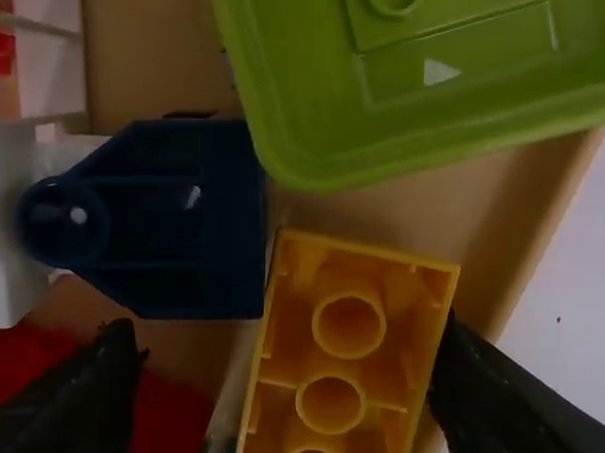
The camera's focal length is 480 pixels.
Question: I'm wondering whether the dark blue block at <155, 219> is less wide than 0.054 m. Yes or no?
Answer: yes

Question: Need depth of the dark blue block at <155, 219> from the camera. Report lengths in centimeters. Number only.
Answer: 7.5

